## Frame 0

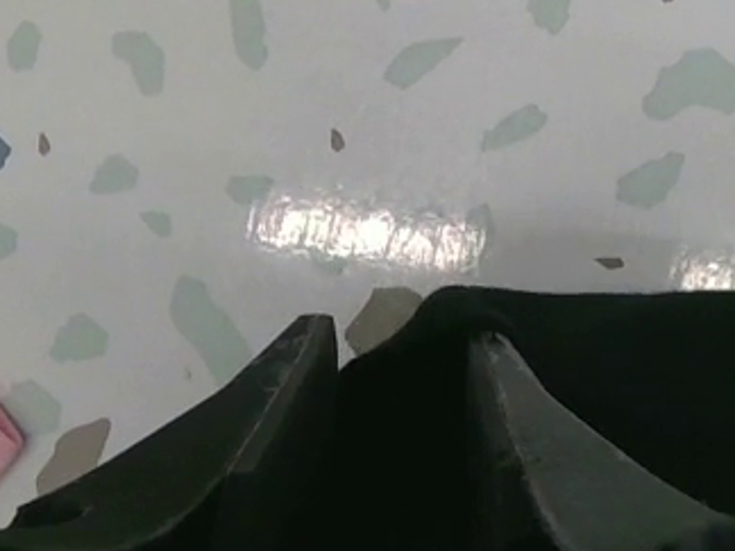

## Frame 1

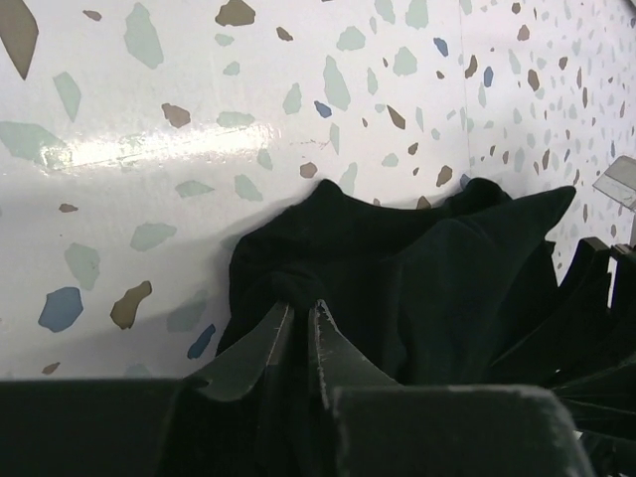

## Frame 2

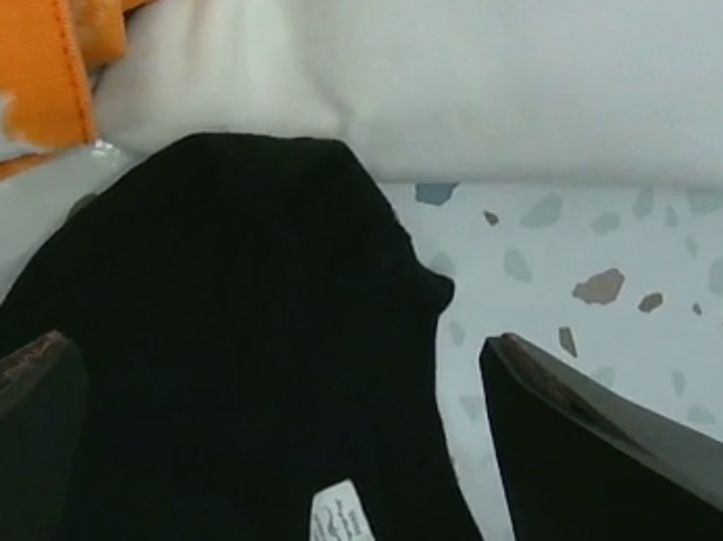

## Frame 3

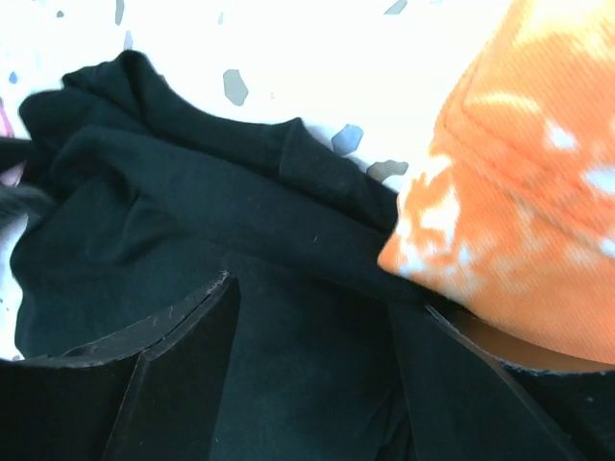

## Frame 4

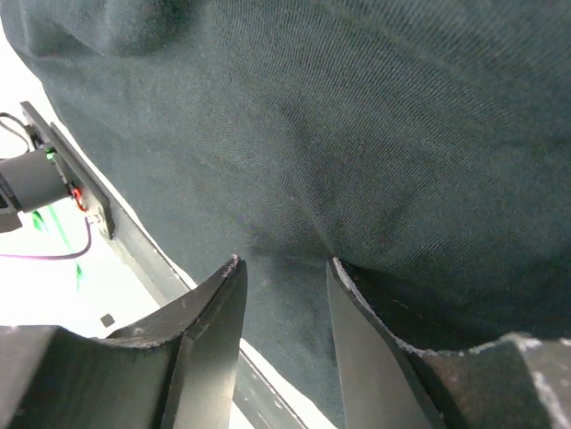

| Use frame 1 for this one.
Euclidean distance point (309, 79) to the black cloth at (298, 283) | 100 millimeters. |
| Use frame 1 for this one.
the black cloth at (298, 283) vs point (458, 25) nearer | The black cloth at (298, 283). |
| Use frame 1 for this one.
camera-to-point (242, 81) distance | 166 millimeters. |
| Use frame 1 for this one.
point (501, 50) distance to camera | 288 millimeters. |
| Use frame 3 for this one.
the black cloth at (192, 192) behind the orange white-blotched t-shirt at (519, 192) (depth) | 90 millimeters. |
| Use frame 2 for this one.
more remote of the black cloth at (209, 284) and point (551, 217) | Point (551, 217). |
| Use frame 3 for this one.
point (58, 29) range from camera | 265 millimeters. |
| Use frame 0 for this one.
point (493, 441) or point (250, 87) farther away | Point (250, 87). |
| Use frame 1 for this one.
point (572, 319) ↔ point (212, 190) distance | 254 millimeters. |
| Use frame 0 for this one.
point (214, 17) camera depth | 204 millimeters. |
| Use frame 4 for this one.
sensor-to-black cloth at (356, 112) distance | 93 millimeters. |
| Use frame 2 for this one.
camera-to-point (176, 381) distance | 235 millimeters. |
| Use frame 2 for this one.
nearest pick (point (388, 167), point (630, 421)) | Point (630, 421). |
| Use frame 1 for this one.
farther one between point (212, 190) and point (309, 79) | Point (309, 79). |
